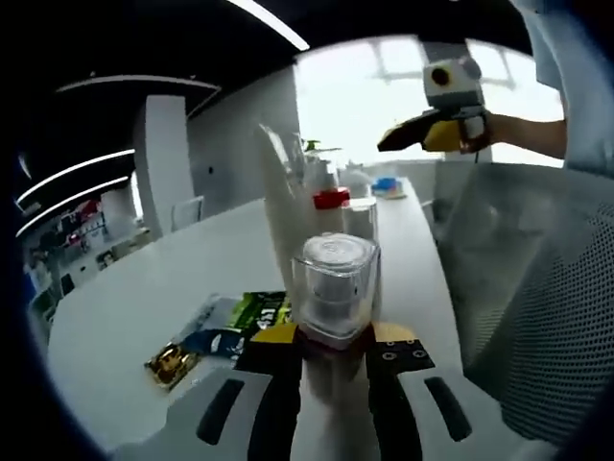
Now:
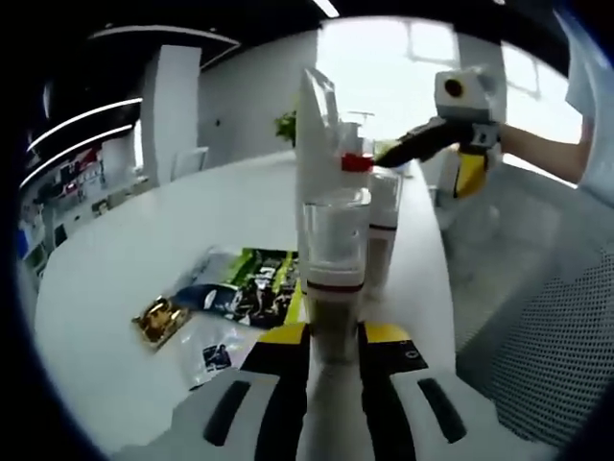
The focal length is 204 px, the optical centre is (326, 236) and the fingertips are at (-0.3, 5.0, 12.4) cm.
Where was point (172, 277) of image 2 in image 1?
[179, 324]
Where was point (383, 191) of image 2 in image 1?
[359, 223]
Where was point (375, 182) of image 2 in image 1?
[350, 216]
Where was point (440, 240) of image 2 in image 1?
[438, 255]
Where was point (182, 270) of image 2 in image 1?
[188, 317]
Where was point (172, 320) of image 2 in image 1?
[182, 363]
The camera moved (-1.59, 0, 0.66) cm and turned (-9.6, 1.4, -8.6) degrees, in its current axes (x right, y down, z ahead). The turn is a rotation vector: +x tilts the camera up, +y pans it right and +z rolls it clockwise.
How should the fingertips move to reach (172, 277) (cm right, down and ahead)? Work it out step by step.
Same point in image 1: (179, 324)
Lens distortion: too large to triangulate
Depth: about 20.4 cm
Right of the camera: about -20.0 cm
Down from the camera: about 5.2 cm
From the fingertips = (right, down, depth) - fingertips = (-20.0, 5.2, 20.4) - (-0.3, 5.0, 12.4) = (-19.7, 0.2, 8.0) cm
Between the fingers? no
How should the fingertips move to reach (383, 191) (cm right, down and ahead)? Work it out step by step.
Same point in image 1: (359, 223)
Lens distortion: too large to triangulate
Depth: about 13.8 cm
Right of the camera: about 4.0 cm
Down from the camera: about -3.2 cm
From the fingertips = (right, down, depth) - fingertips = (4.0, -3.2, 13.8) - (-0.3, 5.0, 12.4) = (4.3, -8.2, 1.4) cm
Between the fingers? no
